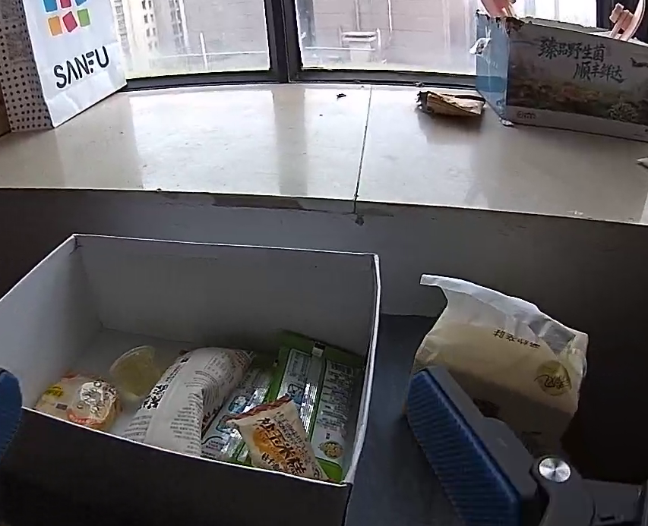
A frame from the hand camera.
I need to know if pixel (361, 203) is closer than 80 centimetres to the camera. yes
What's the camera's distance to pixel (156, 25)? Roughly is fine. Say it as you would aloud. ninety-one centimetres
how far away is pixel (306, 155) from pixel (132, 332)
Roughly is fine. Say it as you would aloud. twenty-eight centimetres
